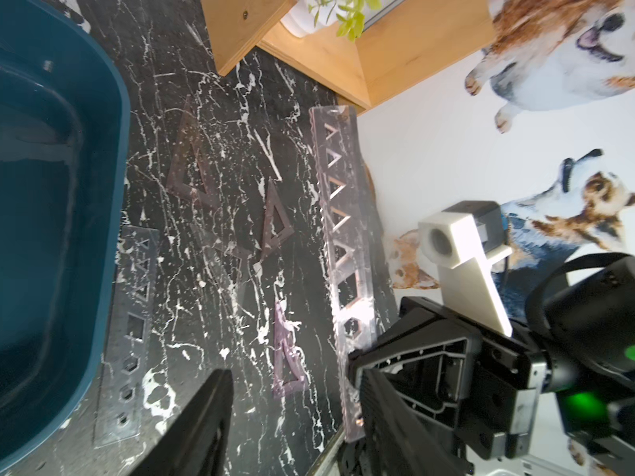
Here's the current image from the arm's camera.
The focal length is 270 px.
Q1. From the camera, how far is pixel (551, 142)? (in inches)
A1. It's roughly 21.7 in from the lens.

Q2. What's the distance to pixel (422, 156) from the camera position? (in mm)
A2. Pixel (422, 156) sits about 663 mm away.

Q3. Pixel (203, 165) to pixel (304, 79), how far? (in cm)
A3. About 33.3 cm.

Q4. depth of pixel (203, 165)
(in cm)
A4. That's 30.1 cm.

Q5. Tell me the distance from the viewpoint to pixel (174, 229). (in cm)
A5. It's 26.0 cm away.

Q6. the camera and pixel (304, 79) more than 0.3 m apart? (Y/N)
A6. Y.

